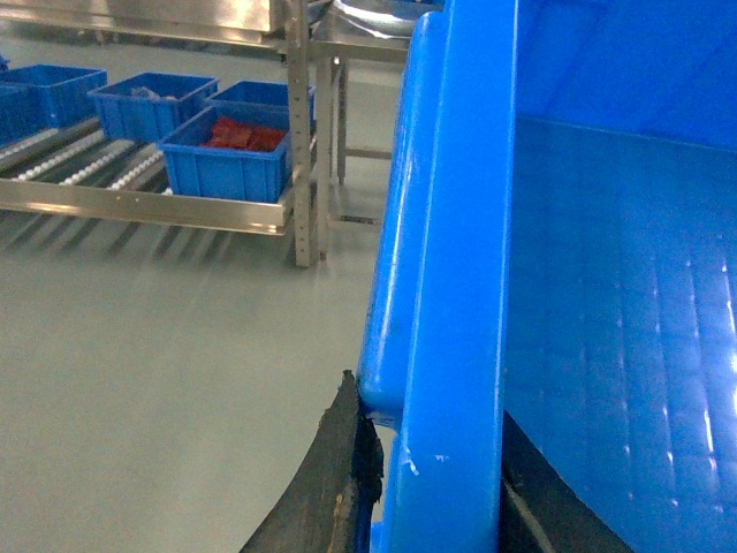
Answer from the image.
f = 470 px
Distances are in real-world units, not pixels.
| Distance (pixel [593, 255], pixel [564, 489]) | 21.8 cm |
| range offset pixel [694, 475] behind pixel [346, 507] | 15.4 cm |
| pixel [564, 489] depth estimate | 6.9 cm |
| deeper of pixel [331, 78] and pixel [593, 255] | pixel [331, 78] |
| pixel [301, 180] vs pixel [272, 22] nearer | pixel [272, 22] |
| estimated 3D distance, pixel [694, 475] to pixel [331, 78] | 128.7 cm |
